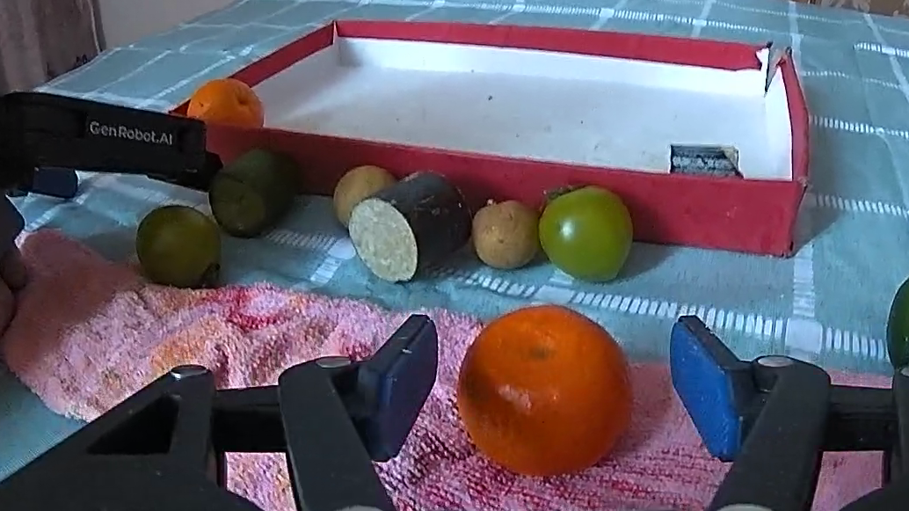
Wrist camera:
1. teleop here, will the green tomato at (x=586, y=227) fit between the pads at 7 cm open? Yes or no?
yes
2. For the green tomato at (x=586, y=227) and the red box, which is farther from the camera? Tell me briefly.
the red box
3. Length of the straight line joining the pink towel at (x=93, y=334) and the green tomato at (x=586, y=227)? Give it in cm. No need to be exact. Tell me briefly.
Somewhere around 18 cm.
